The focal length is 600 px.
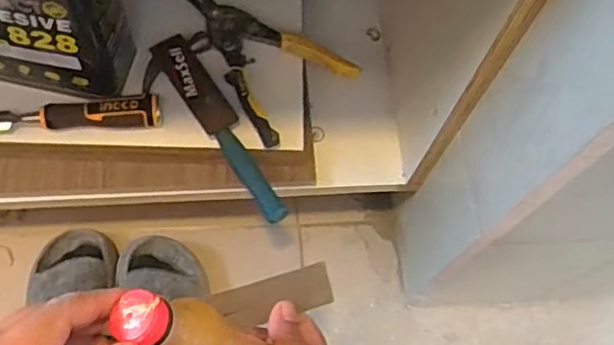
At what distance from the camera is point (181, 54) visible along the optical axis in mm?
703

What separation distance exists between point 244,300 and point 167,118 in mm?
302

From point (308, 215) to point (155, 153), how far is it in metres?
0.268

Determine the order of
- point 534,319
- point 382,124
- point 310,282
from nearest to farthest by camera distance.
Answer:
point 310,282, point 382,124, point 534,319

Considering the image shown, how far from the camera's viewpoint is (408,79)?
0.771m

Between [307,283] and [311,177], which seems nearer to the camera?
[307,283]

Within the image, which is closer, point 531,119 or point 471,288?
point 531,119

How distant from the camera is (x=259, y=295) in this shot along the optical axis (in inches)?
18.26

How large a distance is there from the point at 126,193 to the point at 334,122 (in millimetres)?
272

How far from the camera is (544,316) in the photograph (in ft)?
2.776

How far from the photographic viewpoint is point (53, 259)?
0.760 meters

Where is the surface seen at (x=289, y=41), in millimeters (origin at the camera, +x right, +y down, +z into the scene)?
(-22, -157, 730)

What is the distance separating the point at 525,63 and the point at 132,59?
1.471 feet

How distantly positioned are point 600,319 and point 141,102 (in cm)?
67.7

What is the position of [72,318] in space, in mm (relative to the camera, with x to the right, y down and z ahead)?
(-117, 73, 290)

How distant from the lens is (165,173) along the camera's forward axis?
680 millimetres

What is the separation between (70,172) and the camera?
68.1cm

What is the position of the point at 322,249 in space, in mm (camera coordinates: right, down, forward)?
(21, 107, 842)

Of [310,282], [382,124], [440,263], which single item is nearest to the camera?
[310,282]

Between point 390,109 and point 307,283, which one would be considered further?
point 390,109

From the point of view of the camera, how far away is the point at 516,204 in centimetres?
49.9

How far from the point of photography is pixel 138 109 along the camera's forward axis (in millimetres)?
663

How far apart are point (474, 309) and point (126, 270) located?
47.2 centimetres
